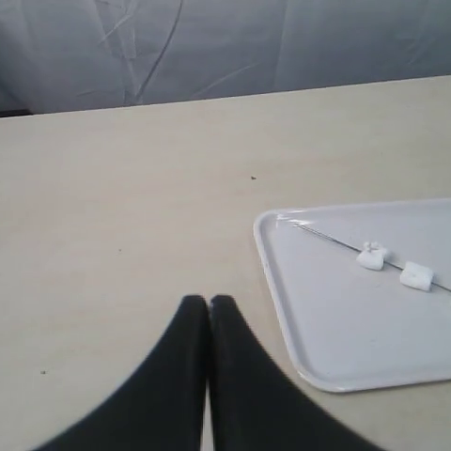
Depth-wise, along the approach, the tray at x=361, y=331 lies in front of the fingers by 9.2 inches.
In the left-right direction, the tray is displaced from the claw by 5.2 inches right.
In the tool frame, the up-or-down offset from the tool line to the tray is 6.6 inches down.
